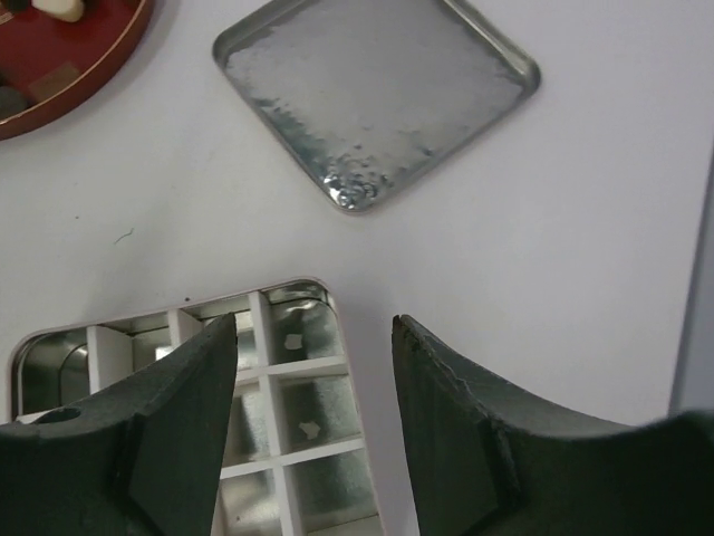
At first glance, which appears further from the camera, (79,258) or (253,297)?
(79,258)

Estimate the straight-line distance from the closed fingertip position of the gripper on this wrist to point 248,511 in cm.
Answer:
17.3

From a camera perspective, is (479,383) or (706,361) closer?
(479,383)

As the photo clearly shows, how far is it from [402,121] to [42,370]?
0.925 feet

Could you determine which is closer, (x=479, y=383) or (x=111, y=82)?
(x=479, y=383)

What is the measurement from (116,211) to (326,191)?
149 millimetres

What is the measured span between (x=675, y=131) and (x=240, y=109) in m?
0.31

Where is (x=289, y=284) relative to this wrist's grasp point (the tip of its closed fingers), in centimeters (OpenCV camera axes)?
(-2.3, -0.8, 11.3)

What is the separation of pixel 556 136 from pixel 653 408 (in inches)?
7.40

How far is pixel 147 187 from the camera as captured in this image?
1.092 ft

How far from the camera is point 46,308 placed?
30.5cm

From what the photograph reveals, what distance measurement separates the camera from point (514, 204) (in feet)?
1.11

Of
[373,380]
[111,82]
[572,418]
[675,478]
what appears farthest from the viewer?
[111,82]

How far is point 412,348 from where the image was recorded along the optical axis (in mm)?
118

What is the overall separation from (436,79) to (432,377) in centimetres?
31.5

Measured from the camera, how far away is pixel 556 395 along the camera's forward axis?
30.1cm

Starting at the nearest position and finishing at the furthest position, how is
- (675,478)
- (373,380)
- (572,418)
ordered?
(675,478), (572,418), (373,380)

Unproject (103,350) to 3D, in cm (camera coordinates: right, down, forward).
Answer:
(-14.0, 4.5, 25.5)

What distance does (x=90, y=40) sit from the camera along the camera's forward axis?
1.195ft

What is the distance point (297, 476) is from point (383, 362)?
85 millimetres

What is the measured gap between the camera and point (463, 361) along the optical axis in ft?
0.35

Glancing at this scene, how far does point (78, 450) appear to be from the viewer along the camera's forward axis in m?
0.05

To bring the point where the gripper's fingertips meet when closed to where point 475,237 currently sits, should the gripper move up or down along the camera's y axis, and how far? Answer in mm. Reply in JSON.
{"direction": "up", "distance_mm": 38}

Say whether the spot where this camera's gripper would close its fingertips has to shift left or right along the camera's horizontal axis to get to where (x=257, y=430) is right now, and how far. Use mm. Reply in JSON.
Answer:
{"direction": "left", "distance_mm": 47}

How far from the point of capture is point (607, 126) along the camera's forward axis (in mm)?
357

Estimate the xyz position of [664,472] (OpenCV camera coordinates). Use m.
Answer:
(0.024, 0.016, 0.039)

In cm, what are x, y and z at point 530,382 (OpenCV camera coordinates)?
(10.5, 7.0, 30.3)
